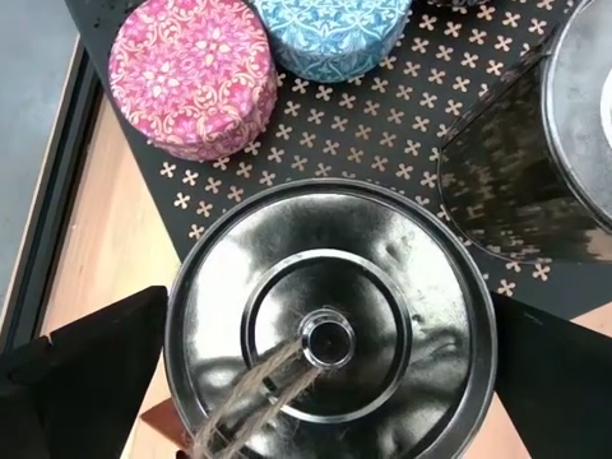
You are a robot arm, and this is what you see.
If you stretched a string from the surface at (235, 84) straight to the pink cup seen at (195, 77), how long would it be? I get 0.015 meters.
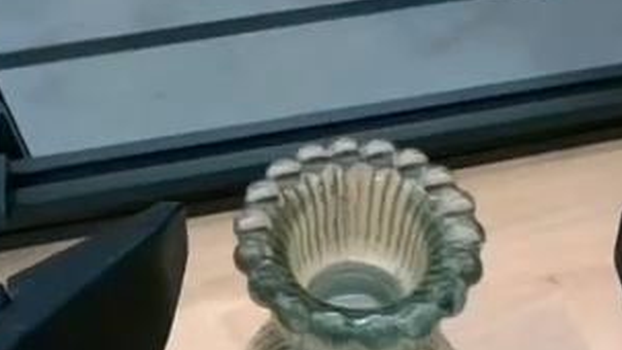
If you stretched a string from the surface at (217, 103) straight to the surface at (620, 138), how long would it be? I get 1.278 meters.
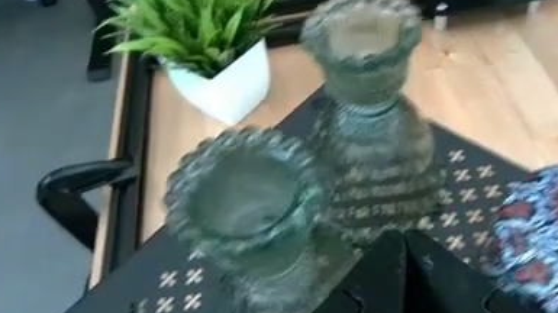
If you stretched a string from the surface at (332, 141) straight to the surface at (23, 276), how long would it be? I get 1.448 meters.
